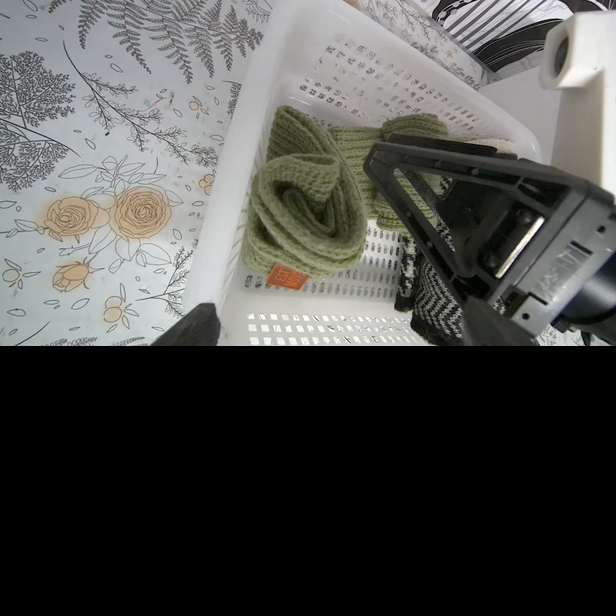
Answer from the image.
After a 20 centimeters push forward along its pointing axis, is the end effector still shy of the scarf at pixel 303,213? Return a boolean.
False

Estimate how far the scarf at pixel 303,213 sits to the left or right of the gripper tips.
2.3 centimeters left.

